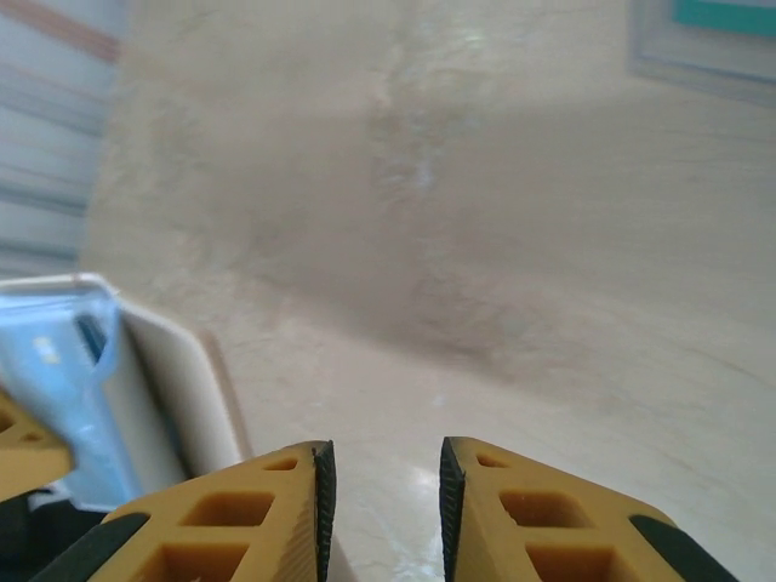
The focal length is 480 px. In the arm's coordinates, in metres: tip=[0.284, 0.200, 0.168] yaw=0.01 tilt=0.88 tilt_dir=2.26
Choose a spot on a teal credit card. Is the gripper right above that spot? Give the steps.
Teal credit card: at (749, 18)
Spot straight below the gripper: (599, 411)
Error right in the picture ≈ 0.071 m
Error up in the picture ≈ 0.150 m
Picture right, in the arm's axes = (cos(yaw), sin(yaw)) = (cos(0.01), sin(0.01)) = (1.000, 0.010)
Picture up, in the arm's axes = (-sin(yaw), cos(yaw)) = (-0.010, 1.000)
Move = error right * picture right + error up * picture up = 0.071 * (1.000, 0.010) + 0.150 * (-0.010, 1.000) = (0.069, 0.151) m
Goal = tip + move = (0.284, 0.200) + (0.069, 0.151) = (0.353, 0.351) m
Distance to move = sqrt(0.069^2 + 0.151^2) = 0.166 m
Lined up (within 0.02 m)? 0.166 >= 0.02, so no
